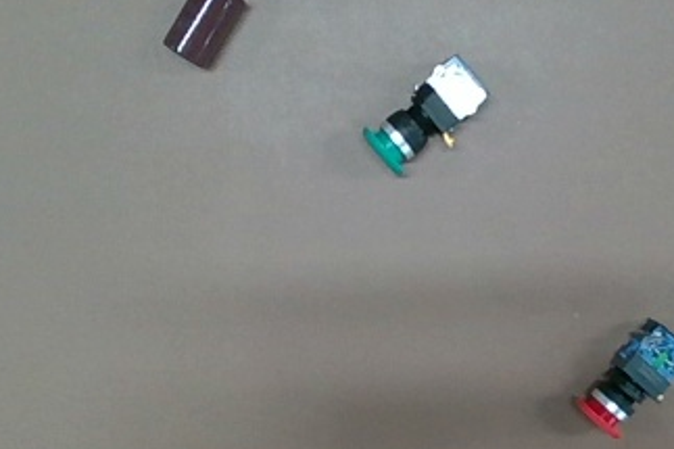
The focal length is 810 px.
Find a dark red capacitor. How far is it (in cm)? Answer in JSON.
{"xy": [213, 9], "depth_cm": 50.0}
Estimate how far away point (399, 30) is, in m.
0.523
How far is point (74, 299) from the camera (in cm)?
55.5
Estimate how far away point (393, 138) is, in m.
0.506
